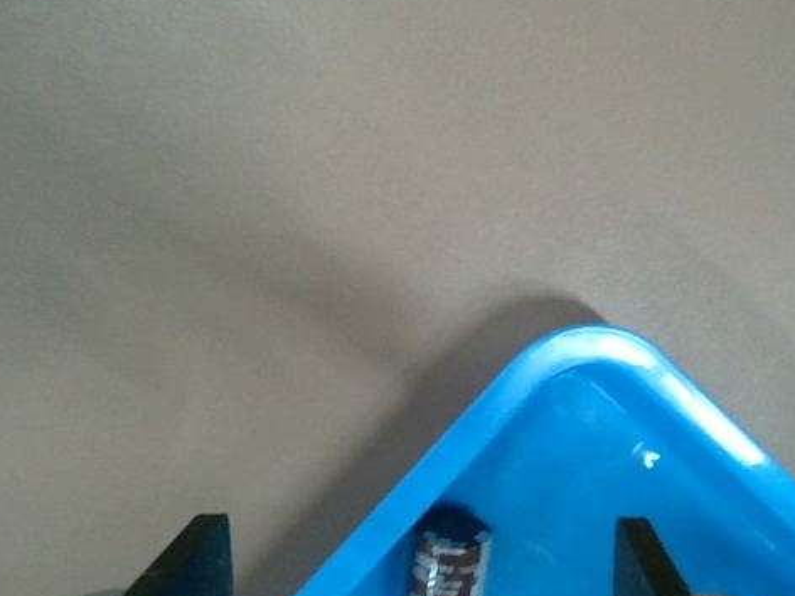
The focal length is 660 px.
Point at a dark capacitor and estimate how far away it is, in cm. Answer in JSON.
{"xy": [450, 585], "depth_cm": 23.0}
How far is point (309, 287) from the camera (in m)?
0.238
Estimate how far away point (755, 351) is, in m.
0.264
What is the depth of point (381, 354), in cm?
24.5
